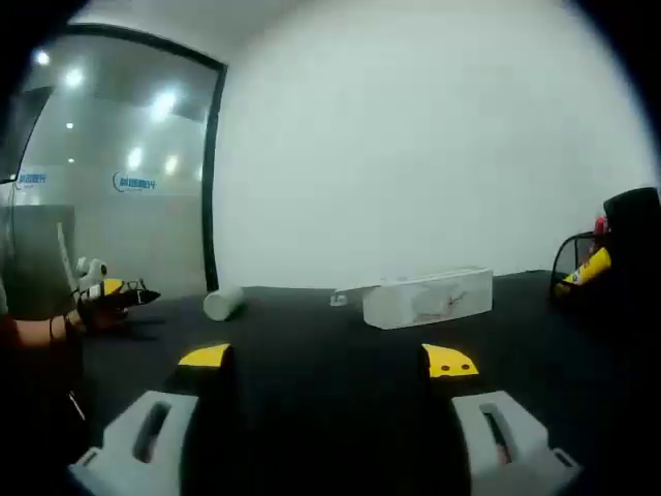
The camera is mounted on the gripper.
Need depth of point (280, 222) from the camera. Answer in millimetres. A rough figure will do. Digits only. 823
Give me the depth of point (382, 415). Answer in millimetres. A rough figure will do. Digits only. 109
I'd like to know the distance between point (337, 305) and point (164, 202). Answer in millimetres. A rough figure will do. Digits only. 987
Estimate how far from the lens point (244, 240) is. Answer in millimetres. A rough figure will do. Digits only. 931
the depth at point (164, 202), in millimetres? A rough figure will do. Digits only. 842
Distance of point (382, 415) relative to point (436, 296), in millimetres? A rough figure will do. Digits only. 218
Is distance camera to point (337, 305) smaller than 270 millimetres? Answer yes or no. No
